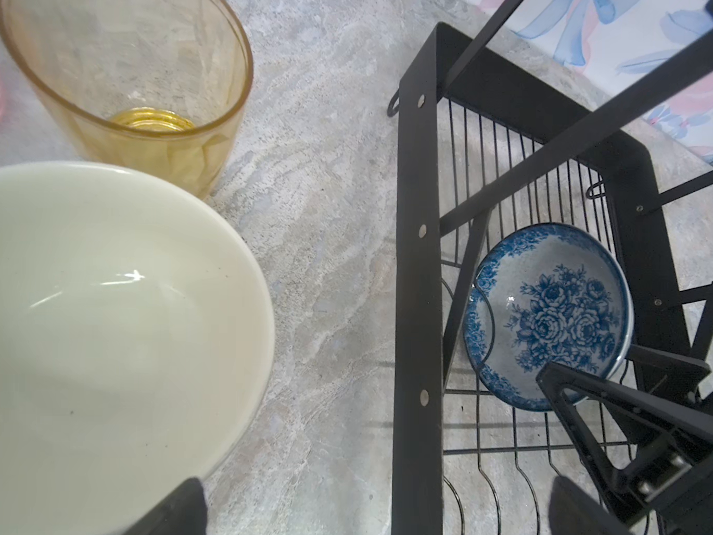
required lateral move for the blue-patterned bowl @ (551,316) ... Right.
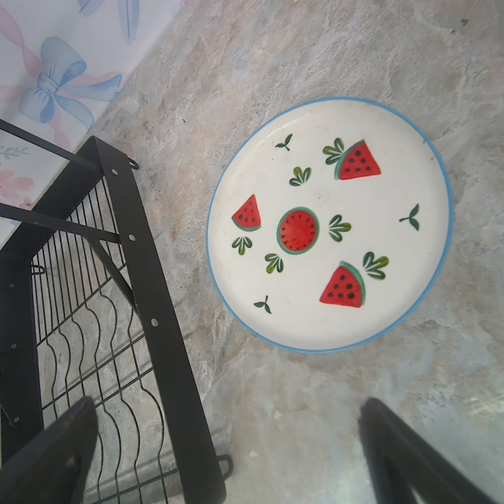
required lateral move for the unloaded watermelon plate @ (326,221) ... Right.
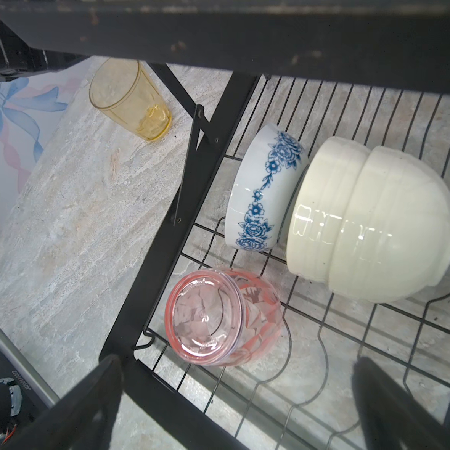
required lateral move for the rack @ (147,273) ... Left.
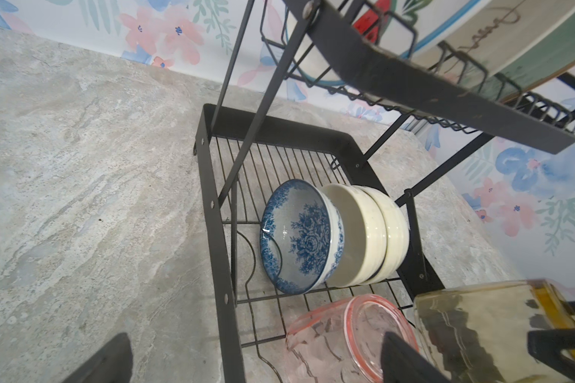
required lateral move for the pink tumbler @ (339,352) ... Right.
